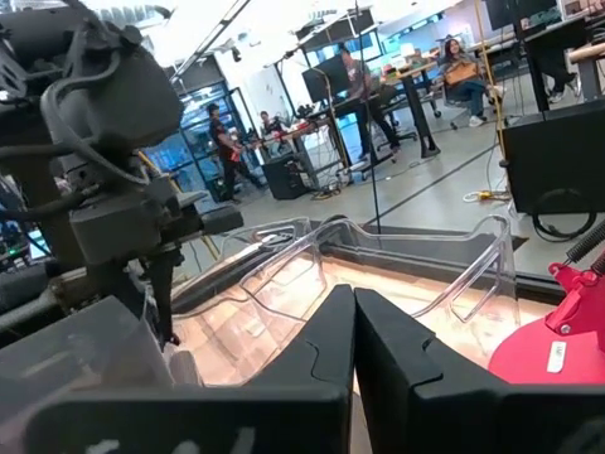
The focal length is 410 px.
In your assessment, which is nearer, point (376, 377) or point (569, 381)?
point (376, 377)

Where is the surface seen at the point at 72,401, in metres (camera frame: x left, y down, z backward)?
(0.020, 0.015, -0.035)

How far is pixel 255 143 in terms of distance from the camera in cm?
525.9

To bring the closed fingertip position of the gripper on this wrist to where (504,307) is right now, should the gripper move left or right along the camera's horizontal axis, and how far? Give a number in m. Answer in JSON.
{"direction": "right", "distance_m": 0.166}

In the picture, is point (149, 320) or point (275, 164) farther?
point (275, 164)

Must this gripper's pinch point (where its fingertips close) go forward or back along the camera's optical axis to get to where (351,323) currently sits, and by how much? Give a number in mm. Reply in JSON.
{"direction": "back", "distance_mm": 29}

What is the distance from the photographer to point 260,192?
541.6 cm

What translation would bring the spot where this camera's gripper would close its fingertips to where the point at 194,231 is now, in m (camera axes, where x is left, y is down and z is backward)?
(0.101, -0.015, -0.223)

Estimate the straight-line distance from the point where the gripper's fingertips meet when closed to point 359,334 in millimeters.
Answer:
23

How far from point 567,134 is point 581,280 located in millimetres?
2098

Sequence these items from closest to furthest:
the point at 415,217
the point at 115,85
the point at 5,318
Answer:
the point at 115,85, the point at 5,318, the point at 415,217

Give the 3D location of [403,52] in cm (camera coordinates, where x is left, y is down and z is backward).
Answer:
(-118.9, -203.2, -470.4)

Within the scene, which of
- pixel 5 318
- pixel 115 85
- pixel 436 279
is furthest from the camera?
pixel 5 318

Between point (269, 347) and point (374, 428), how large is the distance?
1.426 ft

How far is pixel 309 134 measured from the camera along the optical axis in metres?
4.558

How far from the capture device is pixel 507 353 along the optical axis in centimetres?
31.7

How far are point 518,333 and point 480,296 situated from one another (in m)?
0.050

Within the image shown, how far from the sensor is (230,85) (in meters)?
5.221

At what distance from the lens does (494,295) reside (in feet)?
1.110

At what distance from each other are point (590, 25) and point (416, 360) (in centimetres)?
292.5

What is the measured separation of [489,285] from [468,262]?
12.6 centimetres

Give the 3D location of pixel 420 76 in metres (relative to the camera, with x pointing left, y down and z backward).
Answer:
(-1.317, -1.674, -4.486)

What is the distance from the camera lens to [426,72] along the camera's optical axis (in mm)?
4451

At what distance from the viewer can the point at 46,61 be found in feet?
0.973

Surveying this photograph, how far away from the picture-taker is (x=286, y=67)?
509.2 cm

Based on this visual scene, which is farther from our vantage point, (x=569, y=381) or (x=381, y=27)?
(x=381, y=27)

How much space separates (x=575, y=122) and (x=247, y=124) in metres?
3.996
